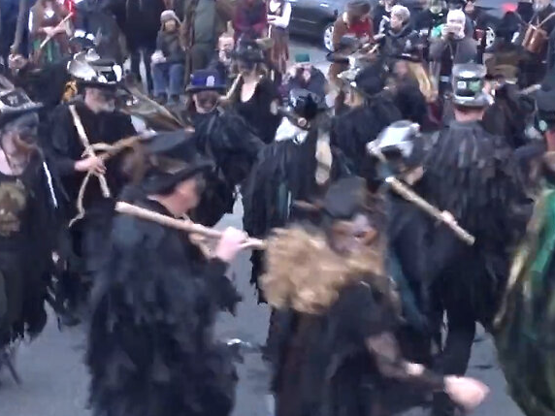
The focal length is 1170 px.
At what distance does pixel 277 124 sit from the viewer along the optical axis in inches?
357

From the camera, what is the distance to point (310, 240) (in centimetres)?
457

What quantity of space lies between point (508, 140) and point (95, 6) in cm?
839

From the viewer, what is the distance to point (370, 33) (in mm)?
14227

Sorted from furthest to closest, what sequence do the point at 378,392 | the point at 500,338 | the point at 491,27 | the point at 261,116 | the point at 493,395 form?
the point at 491,27 > the point at 261,116 > the point at 493,395 > the point at 500,338 > the point at 378,392

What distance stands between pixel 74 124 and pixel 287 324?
3.36m

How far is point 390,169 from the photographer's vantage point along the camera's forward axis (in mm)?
6744

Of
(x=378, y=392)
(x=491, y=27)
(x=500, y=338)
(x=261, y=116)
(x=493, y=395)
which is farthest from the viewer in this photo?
(x=491, y=27)

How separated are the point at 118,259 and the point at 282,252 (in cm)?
90

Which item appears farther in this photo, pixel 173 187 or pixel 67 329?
pixel 67 329

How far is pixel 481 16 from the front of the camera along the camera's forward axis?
639 inches

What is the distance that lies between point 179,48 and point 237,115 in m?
6.57

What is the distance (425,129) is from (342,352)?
4491 millimetres

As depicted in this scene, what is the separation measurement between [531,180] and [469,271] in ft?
2.01

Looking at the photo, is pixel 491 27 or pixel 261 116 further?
pixel 491 27

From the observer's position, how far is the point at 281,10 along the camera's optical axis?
16.0 meters

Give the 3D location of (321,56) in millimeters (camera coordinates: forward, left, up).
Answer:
(20282, -765, 2621)

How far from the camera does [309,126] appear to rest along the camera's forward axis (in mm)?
7540

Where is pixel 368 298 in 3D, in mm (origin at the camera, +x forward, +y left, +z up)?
(4494, -347, -345)

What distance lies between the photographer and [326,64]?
19.0 meters

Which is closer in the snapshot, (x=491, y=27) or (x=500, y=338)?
(x=500, y=338)

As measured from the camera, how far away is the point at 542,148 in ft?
22.0

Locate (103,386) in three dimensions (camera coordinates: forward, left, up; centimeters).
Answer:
(534, 78, -80)
